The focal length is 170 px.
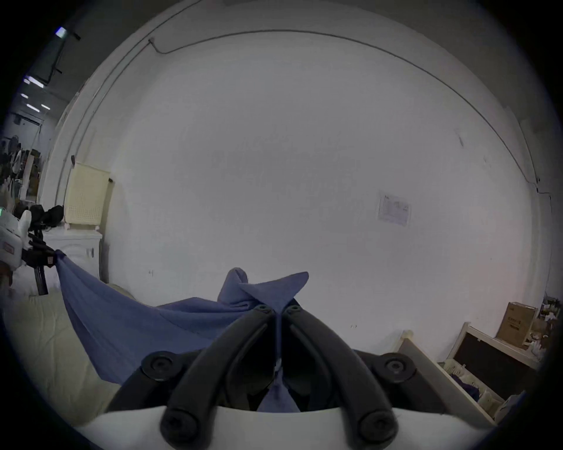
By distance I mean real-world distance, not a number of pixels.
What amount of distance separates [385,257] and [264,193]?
69.2cm

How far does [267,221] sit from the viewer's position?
0.78m

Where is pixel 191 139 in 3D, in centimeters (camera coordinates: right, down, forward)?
(-54.9, -52.3, 83.7)

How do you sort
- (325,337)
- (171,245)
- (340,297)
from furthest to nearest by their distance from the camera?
1. (171,245)
2. (340,297)
3. (325,337)

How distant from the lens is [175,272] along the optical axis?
0.81 meters

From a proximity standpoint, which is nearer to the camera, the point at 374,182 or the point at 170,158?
the point at 374,182

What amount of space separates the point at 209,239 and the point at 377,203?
0.88 meters

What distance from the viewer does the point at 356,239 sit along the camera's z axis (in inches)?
29.58

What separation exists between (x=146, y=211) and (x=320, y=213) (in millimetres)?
1069

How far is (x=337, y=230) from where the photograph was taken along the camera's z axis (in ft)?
2.50

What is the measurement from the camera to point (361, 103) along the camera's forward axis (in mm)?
777

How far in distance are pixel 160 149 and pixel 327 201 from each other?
1.13 m

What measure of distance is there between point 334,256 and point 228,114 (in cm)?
99.7

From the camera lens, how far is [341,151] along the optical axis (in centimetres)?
77.4

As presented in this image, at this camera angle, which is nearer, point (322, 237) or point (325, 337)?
point (325, 337)

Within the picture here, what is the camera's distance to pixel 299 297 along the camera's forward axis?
755 mm

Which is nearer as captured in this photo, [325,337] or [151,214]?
[325,337]

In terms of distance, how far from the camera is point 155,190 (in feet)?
2.79

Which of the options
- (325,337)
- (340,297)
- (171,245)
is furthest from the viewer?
(171,245)

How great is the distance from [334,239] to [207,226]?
2.086 feet

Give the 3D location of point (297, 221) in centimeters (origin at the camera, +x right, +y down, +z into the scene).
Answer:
(7.4, -1.6, 77.5)

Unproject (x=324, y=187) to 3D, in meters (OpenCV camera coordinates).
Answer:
(0.206, -0.182, 0.774)

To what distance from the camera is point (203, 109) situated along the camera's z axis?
2.760 feet
